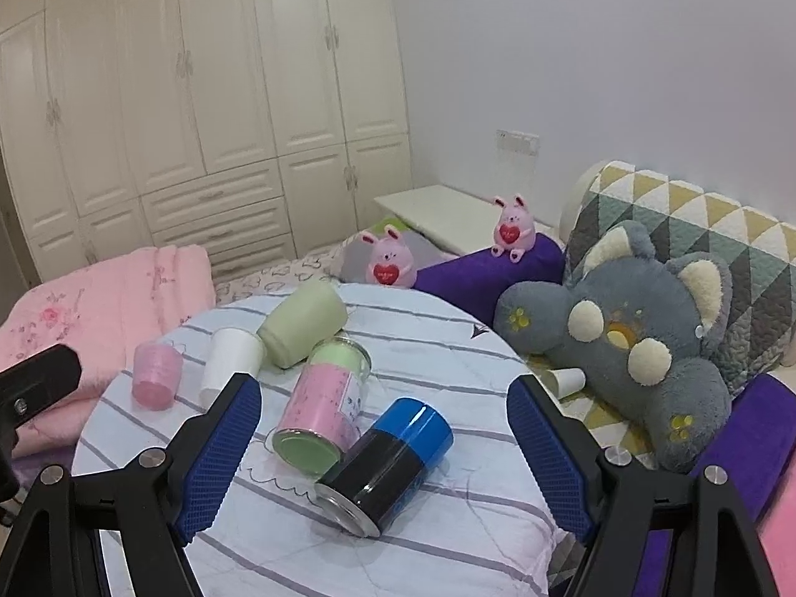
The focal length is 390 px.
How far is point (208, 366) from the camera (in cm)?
39.3
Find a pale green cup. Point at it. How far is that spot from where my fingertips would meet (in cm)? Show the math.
Where the fingertips would meet: pixel (385, 386), depth ≈ 12.9 cm
Pale green cup: pixel (303, 324), depth ≈ 45.5 cm
Forward = object depth − fingertip depth = 45.5 − 12.9 = 32.6 cm
Right of the fingertips ≈ -9.6 cm
Down from the fingertips ≈ 1.6 cm
Total distance = √(forward² + right² + down²) = √(32.6² + (-9.6)² + 1.6²) = 34.0 cm
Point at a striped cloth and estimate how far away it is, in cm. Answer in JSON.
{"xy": [389, 589], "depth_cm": 21.0}
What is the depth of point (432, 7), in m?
1.521
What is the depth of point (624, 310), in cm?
67.9
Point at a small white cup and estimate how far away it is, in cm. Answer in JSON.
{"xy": [567, 381], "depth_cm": 74.0}
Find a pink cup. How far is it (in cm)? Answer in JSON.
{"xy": [157, 374], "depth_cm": 39.5}
